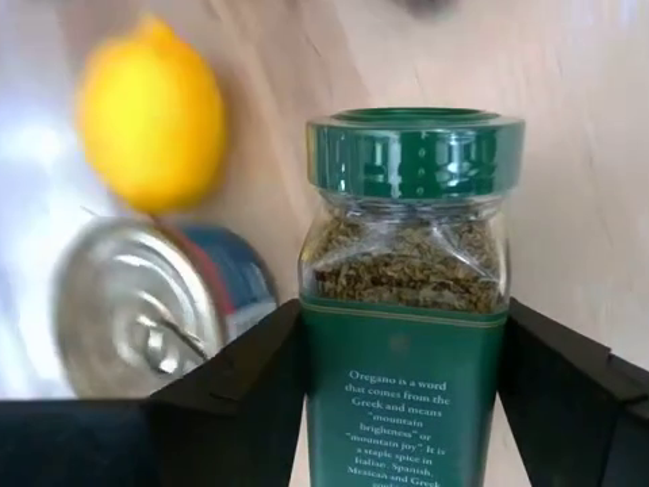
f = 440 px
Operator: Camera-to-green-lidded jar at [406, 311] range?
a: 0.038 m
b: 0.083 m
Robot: b
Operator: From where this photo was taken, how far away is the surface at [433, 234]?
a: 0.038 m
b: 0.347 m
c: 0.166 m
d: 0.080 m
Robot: d
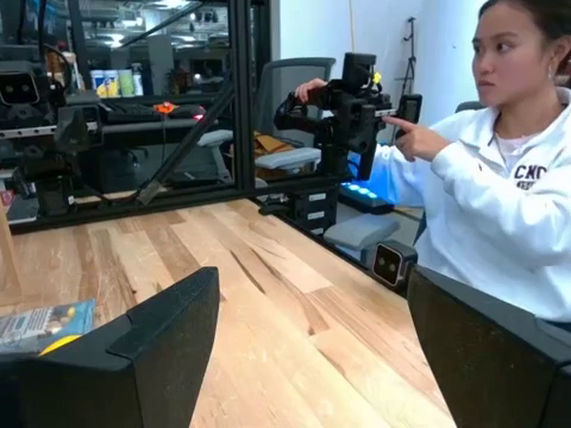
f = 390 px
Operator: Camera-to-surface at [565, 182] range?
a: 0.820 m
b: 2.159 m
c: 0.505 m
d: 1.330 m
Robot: c
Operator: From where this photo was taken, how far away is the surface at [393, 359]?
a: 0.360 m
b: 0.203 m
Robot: a
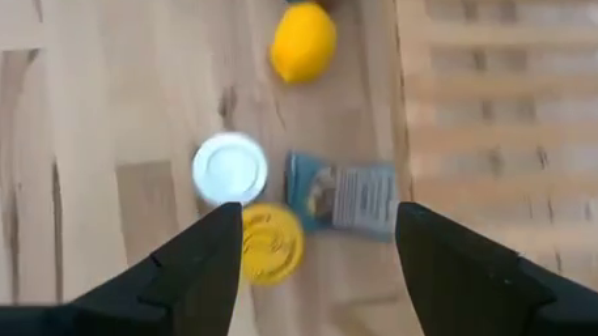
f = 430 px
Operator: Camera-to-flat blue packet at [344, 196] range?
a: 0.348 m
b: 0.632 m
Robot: a
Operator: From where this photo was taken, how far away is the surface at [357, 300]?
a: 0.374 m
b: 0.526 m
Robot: a
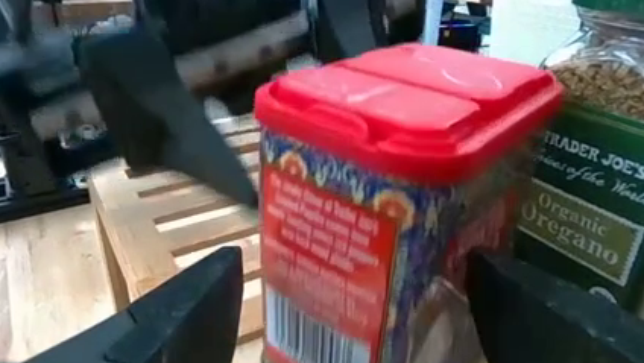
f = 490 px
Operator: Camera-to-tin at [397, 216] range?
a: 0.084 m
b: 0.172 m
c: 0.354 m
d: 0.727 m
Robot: a
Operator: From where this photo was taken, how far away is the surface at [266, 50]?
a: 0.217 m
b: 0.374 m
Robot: a
